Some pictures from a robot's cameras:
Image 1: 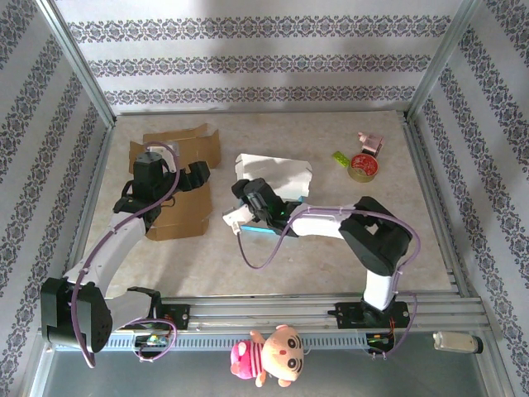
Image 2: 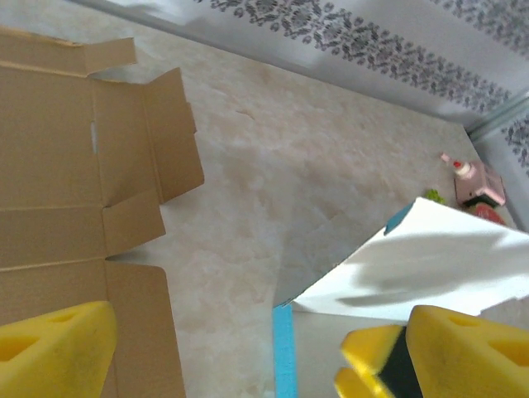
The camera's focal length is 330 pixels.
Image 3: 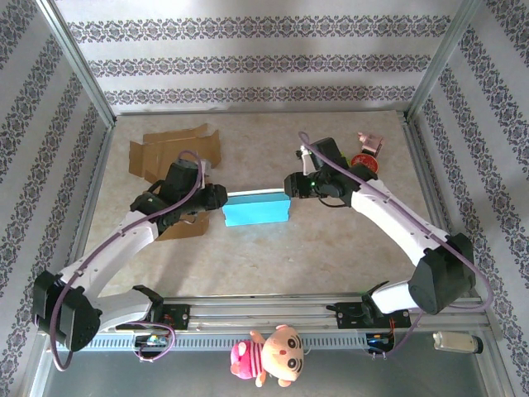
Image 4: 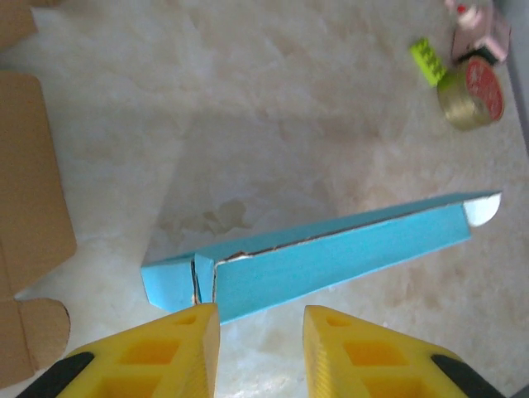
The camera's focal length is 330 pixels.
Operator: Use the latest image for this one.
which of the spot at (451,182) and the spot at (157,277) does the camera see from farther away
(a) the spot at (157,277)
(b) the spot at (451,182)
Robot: (b) the spot at (451,182)
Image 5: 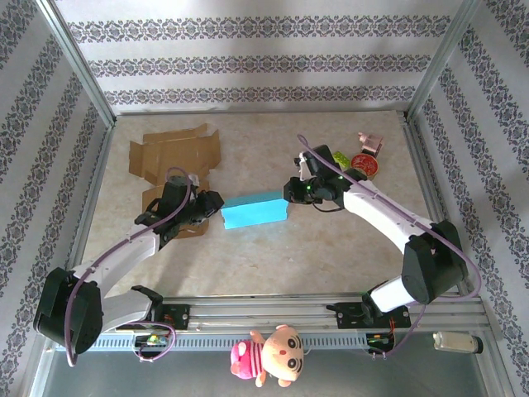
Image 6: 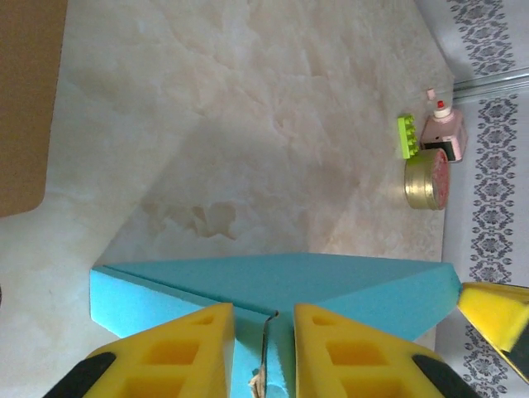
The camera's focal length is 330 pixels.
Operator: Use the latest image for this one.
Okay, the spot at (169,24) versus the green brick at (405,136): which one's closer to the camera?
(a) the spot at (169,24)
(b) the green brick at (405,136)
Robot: (a) the spot at (169,24)
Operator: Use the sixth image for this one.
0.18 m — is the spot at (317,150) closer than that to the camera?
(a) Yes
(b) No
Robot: (b) No
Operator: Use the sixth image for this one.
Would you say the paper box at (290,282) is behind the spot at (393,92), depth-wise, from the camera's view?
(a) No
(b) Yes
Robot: (a) No
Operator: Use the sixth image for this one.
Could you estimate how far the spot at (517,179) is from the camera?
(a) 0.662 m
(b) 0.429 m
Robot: (a) 0.662 m
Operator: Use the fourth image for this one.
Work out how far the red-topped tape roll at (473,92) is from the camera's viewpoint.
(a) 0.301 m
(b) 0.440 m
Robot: (b) 0.440 m
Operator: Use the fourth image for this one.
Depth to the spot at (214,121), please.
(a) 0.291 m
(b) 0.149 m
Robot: (a) 0.291 m
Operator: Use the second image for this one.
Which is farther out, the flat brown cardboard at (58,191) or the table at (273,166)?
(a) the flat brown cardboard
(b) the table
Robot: (b) the table
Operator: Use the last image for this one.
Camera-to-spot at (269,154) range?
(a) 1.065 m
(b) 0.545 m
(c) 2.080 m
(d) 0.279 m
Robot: (d) 0.279 m
